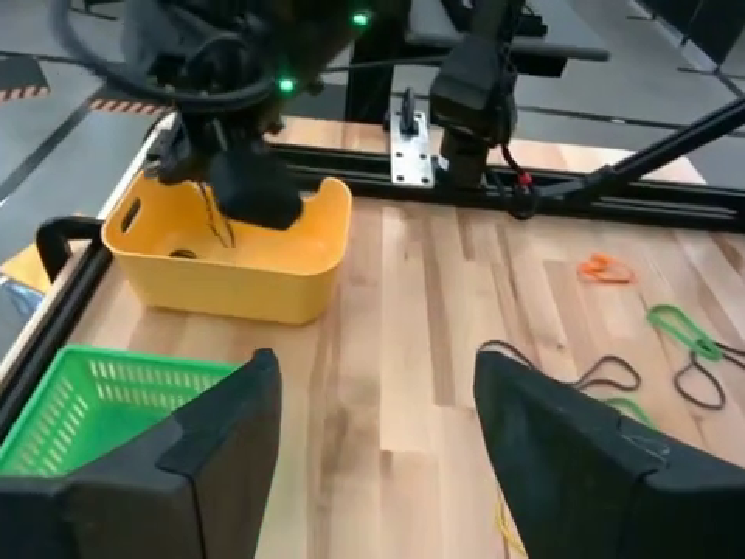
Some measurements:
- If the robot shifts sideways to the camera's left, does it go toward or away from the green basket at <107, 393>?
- Toward
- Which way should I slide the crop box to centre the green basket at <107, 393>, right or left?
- Left
